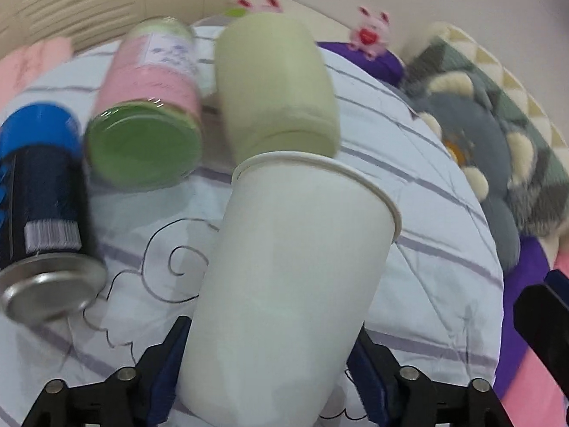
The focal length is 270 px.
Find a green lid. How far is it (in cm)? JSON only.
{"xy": [140, 143], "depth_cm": 11.2}
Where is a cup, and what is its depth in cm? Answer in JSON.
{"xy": [308, 231], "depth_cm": 7.8}
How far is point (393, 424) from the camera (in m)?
0.06
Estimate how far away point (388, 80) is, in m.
0.60
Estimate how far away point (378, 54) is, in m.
0.55
